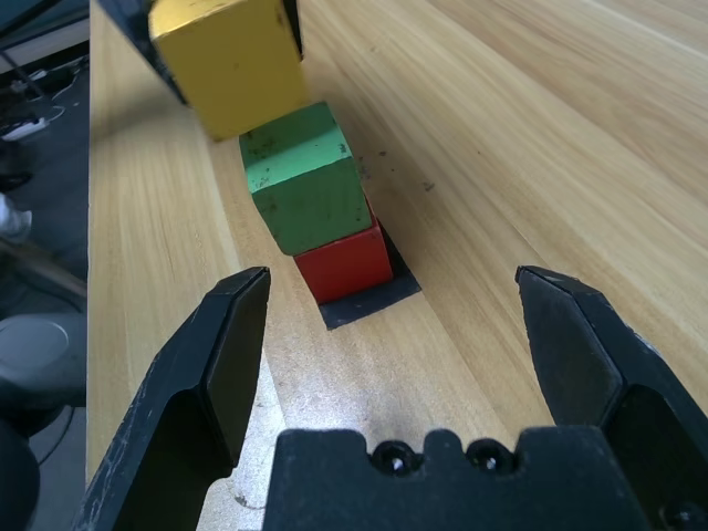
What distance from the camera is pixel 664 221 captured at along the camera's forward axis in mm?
201

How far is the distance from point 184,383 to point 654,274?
7.67 inches

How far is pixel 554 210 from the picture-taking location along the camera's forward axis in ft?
0.716

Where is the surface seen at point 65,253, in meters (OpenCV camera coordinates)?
(-1.046, -0.043, 1.587)

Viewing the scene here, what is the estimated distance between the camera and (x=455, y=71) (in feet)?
1.017

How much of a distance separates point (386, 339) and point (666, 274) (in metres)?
0.123

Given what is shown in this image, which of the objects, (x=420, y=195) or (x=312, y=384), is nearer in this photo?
(x=312, y=384)

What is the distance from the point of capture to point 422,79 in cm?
31.3

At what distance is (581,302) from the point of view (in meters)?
0.096

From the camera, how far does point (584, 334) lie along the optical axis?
0.293 ft

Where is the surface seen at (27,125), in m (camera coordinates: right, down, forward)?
(-1.680, -0.730, 2.237)

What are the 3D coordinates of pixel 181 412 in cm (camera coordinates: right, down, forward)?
(-3.0, 2.6, 7.8)

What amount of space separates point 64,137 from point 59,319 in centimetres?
215.4

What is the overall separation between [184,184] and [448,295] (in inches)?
7.73

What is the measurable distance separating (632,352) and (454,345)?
0.108m

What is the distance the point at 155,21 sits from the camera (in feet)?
0.461

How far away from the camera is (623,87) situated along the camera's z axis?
0.261m

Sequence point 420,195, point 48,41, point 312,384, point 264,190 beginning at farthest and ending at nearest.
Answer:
point 48,41, point 420,195, point 312,384, point 264,190

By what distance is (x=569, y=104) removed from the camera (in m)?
0.263

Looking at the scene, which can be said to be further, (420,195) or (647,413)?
(420,195)

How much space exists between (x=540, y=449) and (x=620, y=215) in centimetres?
18.7

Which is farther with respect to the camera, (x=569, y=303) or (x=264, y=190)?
(x=264, y=190)

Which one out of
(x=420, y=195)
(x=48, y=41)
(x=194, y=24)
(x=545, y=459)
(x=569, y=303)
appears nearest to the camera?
(x=545, y=459)
